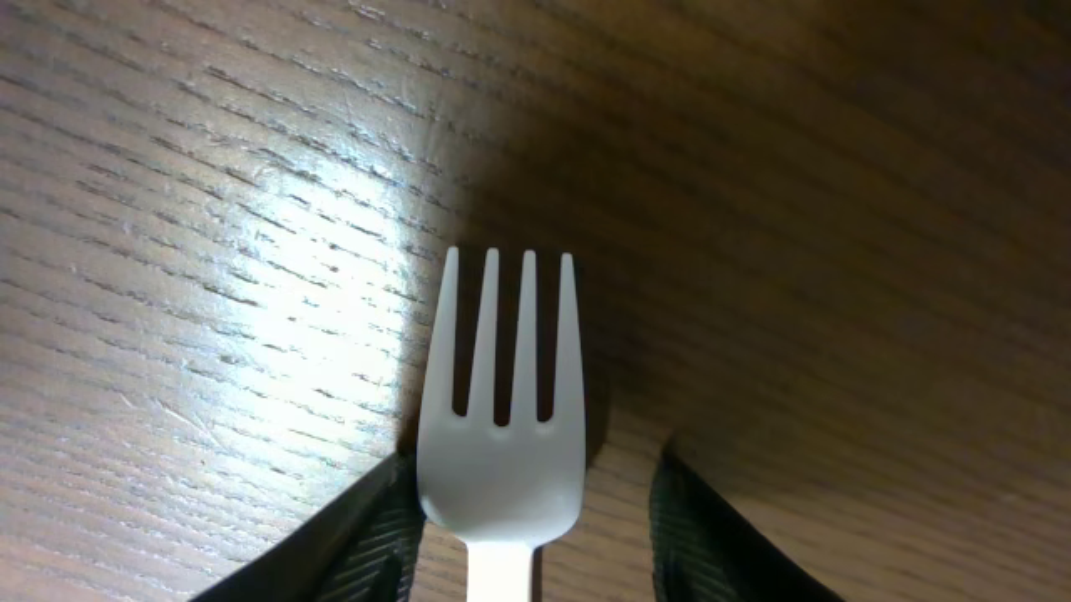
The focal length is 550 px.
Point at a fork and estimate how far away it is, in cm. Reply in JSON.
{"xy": [499, 474], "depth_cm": 8.1}
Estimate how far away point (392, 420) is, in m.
0.09
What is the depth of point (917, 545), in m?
0.10
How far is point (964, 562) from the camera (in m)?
0.11
